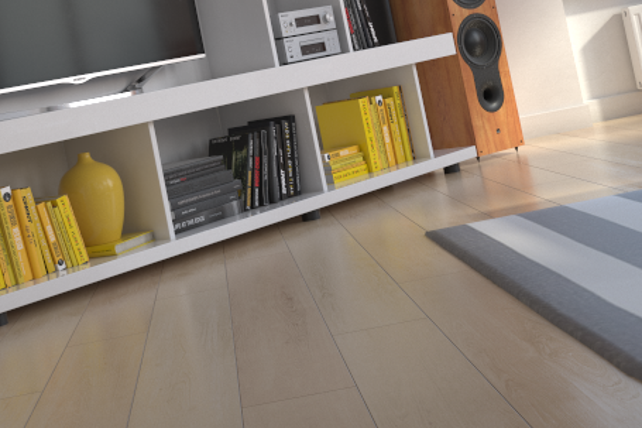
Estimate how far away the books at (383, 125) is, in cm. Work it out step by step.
Edges: (375, 89), (390, 166)
Actual span ~ 28.5 cm
Apparent span = sqrt((390 - 375)**2 + (166 - 89)**2) = 78 px
Focal length ~ 1250 px
Depth = focal length * actual span / apparent span = 1250 * 28.5 / 78 = 456.7 cm
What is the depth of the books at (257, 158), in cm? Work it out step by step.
Edges: (250, 122), (272, 202)
Actual span ~ 27.1 cm
Apparent span = sqrt((272 - 250)**2 + (202 - 122)**2) = 83 px
Depth = focal length * actual span / apparent span = 1250 * 27.1 / 83 = 408.1 cm
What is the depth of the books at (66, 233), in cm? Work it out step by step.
Edges: (54, 199), (77, 266)
Actual span ~ 19.3 cm
Apparent span = sqrt((77 - 54)**2 + (266 - 199)**2) = 71 px
Depth = focal length * actual span / apparent span = 1250 * 19.3 / 71 = 339.8 cm
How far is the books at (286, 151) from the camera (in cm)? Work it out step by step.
Edges: (283, 116), (294, 195)
Actual span ~ 26.0 cm
Apparent span = sqrt((294 - 283)**2 + (195 - 116)**2) = 80 px
Depth = focal length * actual span / apparent span = 1250 * 26.0 / 80 = 406.2 cm
